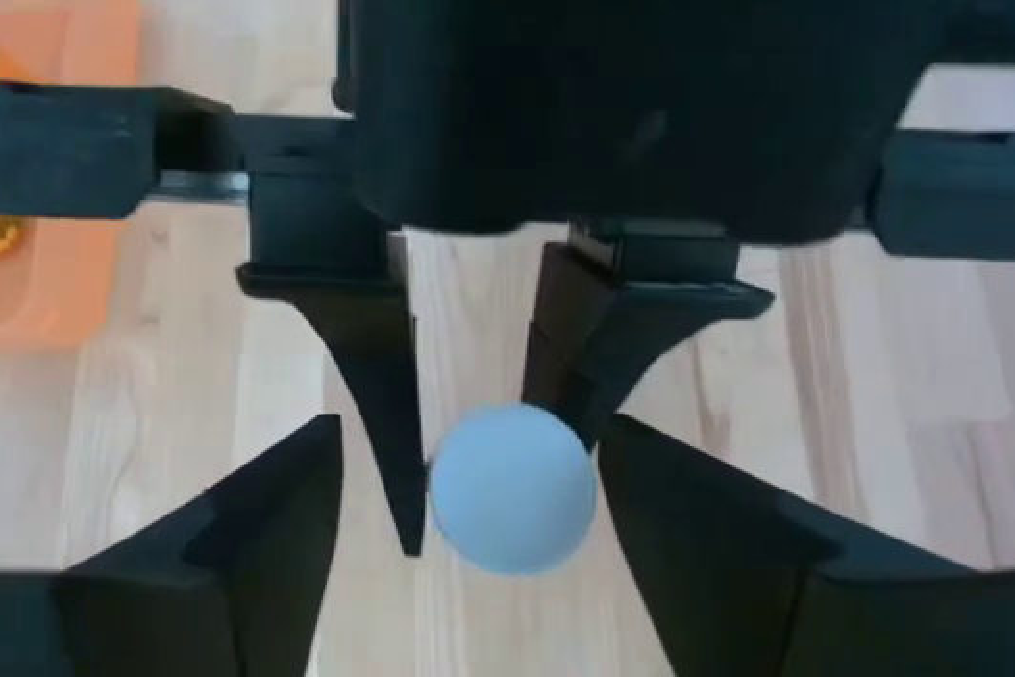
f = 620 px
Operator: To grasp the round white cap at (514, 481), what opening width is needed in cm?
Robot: 2.6 centimetres
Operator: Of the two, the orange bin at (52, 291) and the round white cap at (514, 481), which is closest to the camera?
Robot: the round white cap
